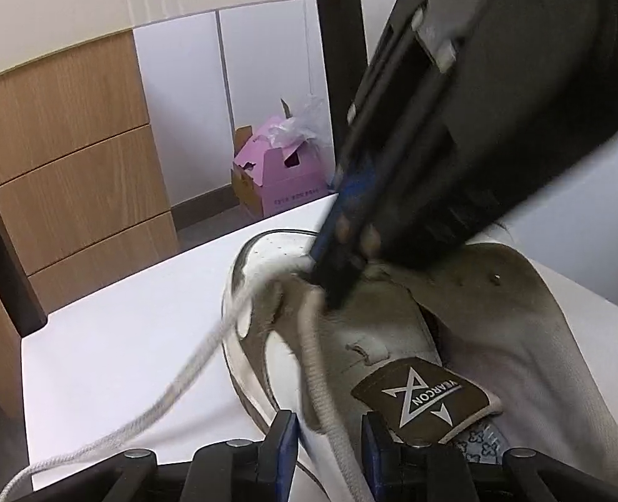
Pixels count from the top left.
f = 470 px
What is the Euclidean distance between the spot at pixel x=398, y=108 and the spot at pixel x=408, y=349?
a. 0.044 m
b. 0.090 m
=> b.
closer one? the spot at pixel x=613, y=215 / the spot at pixel x=398, y=459
a. the spot at pixel x=398, y=459
b. the spot at pixel x=613, y=215
=> a.
Check whether the distance from the camera to the spot at pixel x=107, y=122 exceeds 1.1 m.
a. Yes
b. No
=> b.
